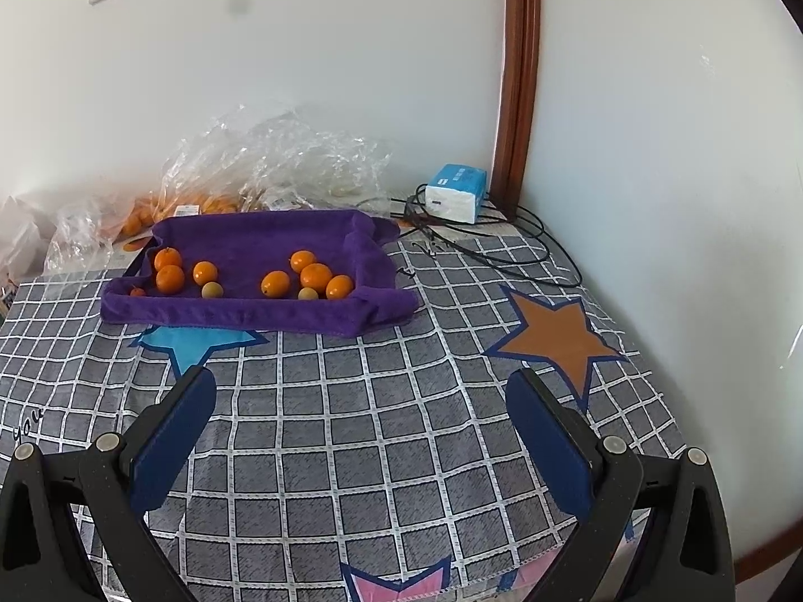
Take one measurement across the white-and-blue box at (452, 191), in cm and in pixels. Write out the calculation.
True span ≈ 10.0 cm
Endpoints: (426, 186), (484, 198)
Span in the image = √((484 − 426)² + (198 − 186)²) = 59 px
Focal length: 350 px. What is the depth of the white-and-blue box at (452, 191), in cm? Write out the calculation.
Distance = focal length × true span ÷ span in the image = 350 × 10.0 ÷ 59 = 59.3 cm
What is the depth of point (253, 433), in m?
0.268
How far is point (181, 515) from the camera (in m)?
0.196
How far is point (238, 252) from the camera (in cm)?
48.8
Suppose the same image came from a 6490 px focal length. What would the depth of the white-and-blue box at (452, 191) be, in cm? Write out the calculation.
Distance = focal length × true span ÷ span in the image = 6490 × 10.0 ÷ 59 = 1100.0 cm
